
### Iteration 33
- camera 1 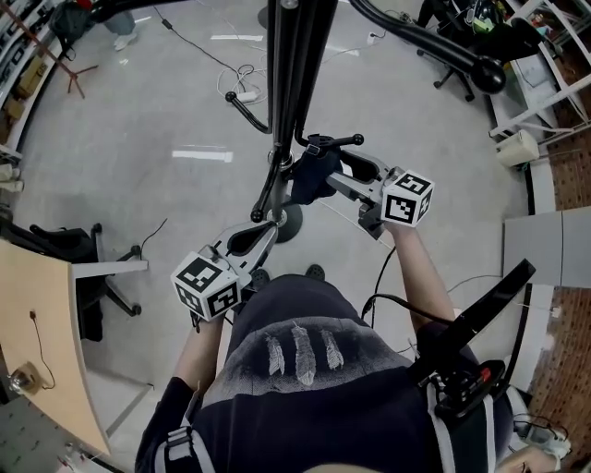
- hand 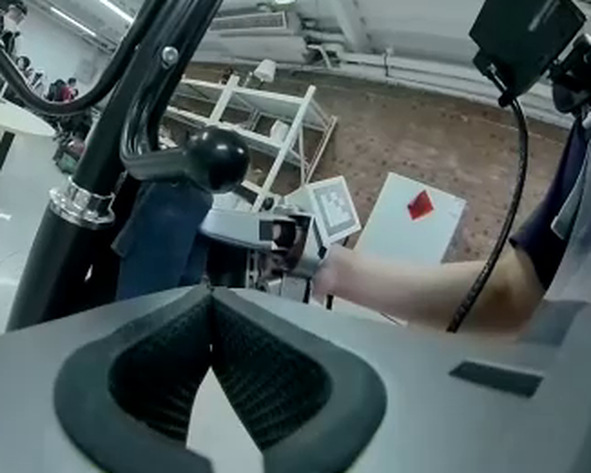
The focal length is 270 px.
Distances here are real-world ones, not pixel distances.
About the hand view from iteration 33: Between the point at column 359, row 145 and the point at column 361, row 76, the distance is 73 centimeters.

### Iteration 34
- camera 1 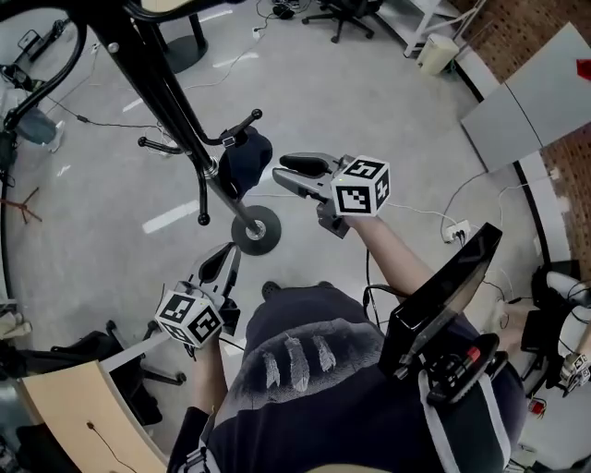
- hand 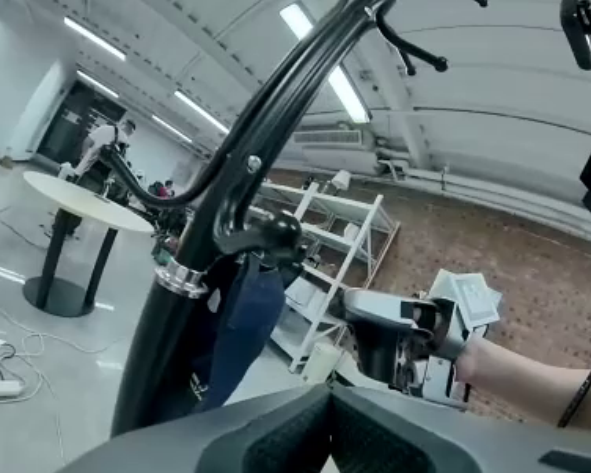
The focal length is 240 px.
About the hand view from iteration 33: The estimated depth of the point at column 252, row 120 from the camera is 304 centimeters.
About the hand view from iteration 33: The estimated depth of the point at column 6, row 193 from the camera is 143 centimeters.
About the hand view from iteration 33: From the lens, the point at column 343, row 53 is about 230 centimeters away.
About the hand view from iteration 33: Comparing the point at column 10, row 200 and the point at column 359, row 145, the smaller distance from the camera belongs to the point at column 10, row 200.
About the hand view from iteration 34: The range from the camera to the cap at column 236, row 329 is 24 centimeters.
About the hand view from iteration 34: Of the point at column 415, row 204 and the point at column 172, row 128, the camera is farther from the point at column 172, row 128.
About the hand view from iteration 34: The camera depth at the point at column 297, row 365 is 218 centimeters.
